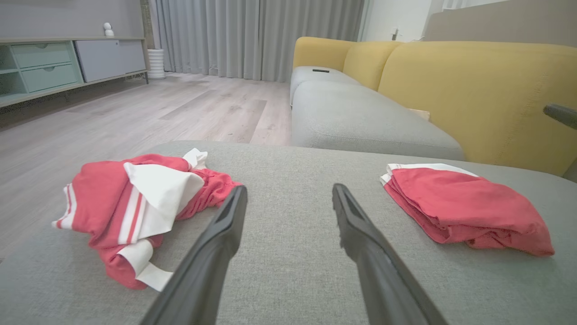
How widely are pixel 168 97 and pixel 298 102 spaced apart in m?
1.67

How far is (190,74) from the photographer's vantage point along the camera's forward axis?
11.856 feet

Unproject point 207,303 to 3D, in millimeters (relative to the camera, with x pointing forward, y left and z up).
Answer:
(61, 23, -37)

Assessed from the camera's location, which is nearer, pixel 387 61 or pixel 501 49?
pixel 501 49

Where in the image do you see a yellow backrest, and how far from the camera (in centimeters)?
(478,90), 75.7 centimeters

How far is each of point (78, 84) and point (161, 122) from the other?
88.7cm

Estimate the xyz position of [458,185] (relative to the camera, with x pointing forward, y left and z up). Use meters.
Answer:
(0.302, -0.238, -0.019)

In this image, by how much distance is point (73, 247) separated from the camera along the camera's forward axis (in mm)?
232

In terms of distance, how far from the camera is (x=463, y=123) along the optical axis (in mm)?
812

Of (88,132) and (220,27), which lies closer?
(88,132)

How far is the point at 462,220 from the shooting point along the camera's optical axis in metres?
0.24

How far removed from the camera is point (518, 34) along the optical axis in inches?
35.73

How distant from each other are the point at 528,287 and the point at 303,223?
0.26 metres

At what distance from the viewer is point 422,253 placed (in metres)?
0.25

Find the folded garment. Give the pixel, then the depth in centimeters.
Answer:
[464, 207], 26.0 centimeters

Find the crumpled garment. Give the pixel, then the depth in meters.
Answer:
(135, 198), 0.218 meters

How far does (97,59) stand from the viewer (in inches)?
73.60

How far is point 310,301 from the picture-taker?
0.20m

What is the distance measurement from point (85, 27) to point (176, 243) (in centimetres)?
312.5

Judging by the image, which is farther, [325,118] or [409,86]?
[409,86]
